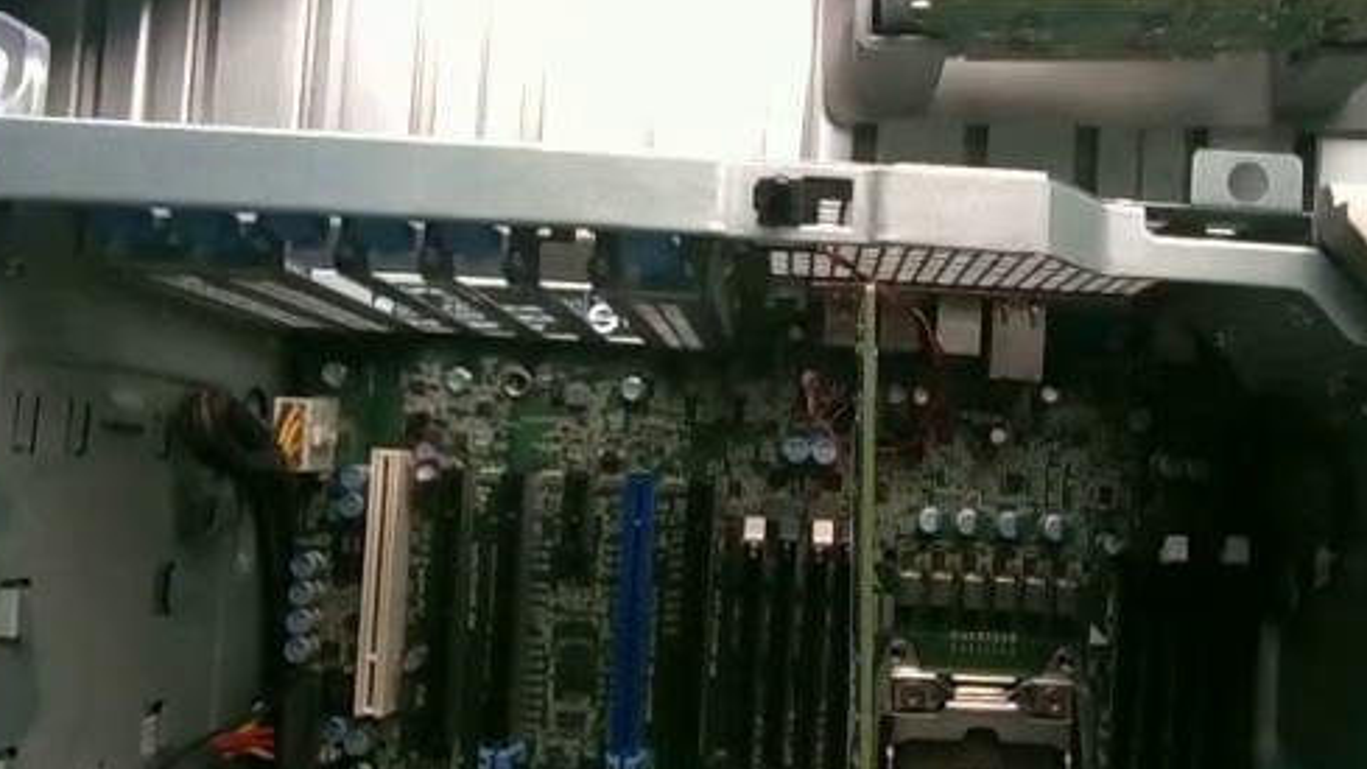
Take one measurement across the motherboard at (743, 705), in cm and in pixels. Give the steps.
True size ~ 26.1 cm
Endpoints: (323, 710), (1114, 702)
Size in pixels = sqrt((1114 - 323)**2 + (710 - 702)**2) = 791 px
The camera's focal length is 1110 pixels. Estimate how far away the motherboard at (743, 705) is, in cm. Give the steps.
Depth = focal length * true size / size in pixels = 1110 * 26.1 / 791 = 36.6 cm
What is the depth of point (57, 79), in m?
0.39
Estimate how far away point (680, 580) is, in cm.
36.4
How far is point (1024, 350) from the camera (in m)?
0.34
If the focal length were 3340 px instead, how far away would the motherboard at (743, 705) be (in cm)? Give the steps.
Depth = focal length * true size / size in pixels = 3340 * 26.1 / 791 = 110.2 cm
